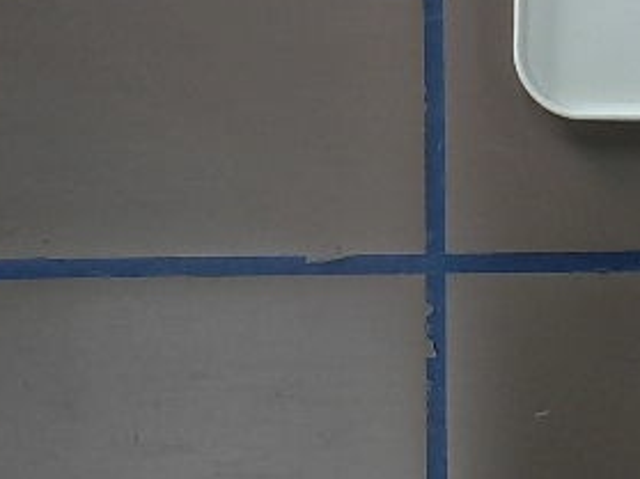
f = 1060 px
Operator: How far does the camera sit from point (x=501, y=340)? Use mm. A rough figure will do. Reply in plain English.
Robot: The estimated depth of point (x=501, y=340) from the camera is 518 mm.
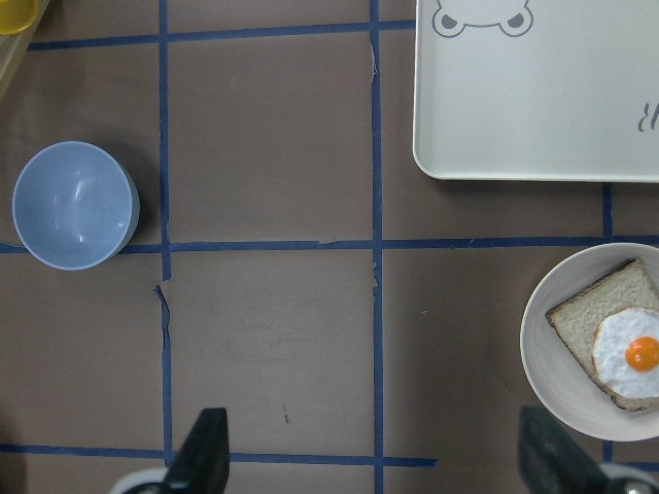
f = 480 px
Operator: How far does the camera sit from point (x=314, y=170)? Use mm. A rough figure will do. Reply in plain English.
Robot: The estimated depth of point (x=314, y=170) from the camera is 528 mm.
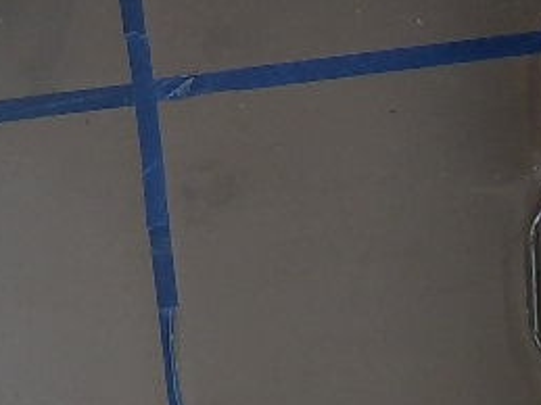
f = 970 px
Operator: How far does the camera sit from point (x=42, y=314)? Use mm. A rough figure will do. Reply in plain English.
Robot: The estimated depth of point (x=42, y=314) from the camera is 449 mm.
